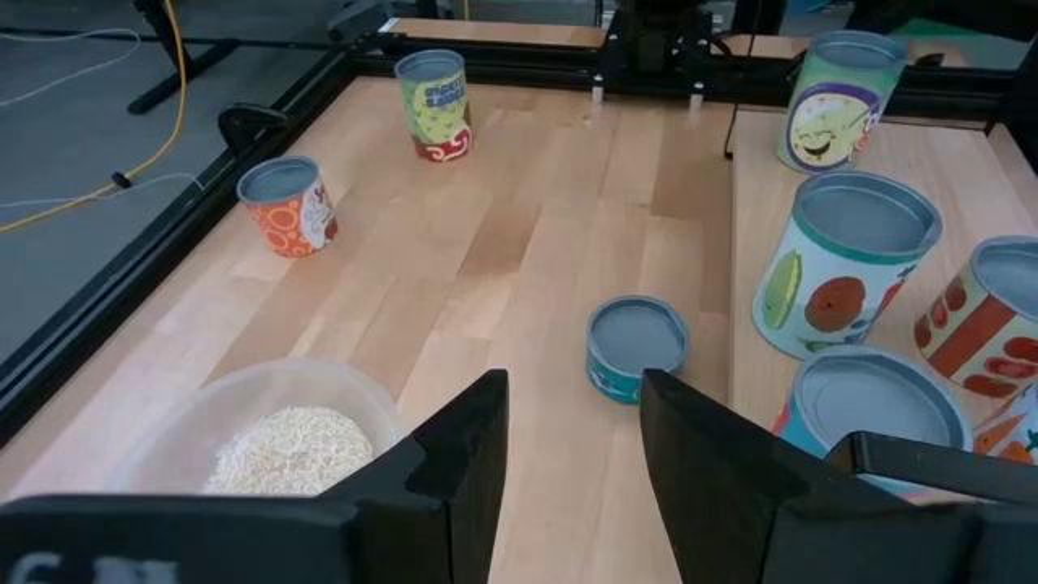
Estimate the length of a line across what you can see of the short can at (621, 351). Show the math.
Actual size ≈ 7.1 cm
Endpoints: (589, 377), (674, 309)
Apparent size = √((674 - 589)² + (377 - 309)²) = 109 px
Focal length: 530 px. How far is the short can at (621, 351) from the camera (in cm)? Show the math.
Depth = focal length · actual size / apparent size = 530 · 7.1 / 109 = 34.5 cm
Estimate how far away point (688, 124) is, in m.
0.55
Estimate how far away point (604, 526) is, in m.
0.29
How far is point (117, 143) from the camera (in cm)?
218.2
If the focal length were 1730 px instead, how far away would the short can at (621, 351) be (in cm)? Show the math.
Depth = focal length · actual size / apparent size = 1730 · 7.1 / 109 = 112.7 cm
